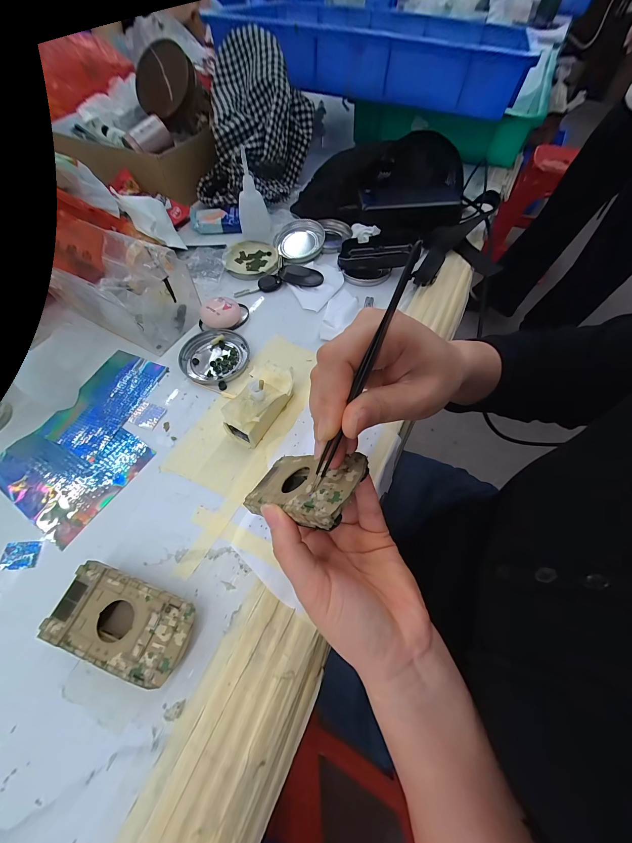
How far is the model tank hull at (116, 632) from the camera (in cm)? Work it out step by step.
Opposite edges: (61, 597), (183, 657)
Physical span ≈ 10.0 cm
Apparent span = √((183 - 61)² + (657 - 597)²) = 136 px
Focal length ≈ 280 px
Distance from the camera = focal length · physical span / apparent span = 280 · 10.0 / 136 = 20.6 cm
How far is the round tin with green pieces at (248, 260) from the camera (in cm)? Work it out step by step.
Opposite edges: (224, 260), (280, 260)
Physical span ≈ 8.3 cm
Apparent span = 280 - 224 = 56 px
Distance from the camera = focal length · physical span / apparent span = 280 · 8.3 / 56 = 41.5 cm
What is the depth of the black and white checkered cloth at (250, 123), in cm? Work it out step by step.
Opposite edges: (255, 24), (232, 205)
Physical span ≈ 29.4 cm
Apparent span = √((255 - 232)² + (205 - 24)²) = 182 px
Distance from the camera = focal length · physical span / apparent span = 280 · 29.4 / 182 = 45.2 cm
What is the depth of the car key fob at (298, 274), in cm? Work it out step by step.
Opposite edges: (278, 271), (322, 283)
Physical span ≈ 6.5 cm
Apparent span = √((322 - 278)² + (283 - 271)²) = 46 px
Distance from the camera = focal length · physical span / apparent span = 280 · 6.5 / 46 = 39.6 cm
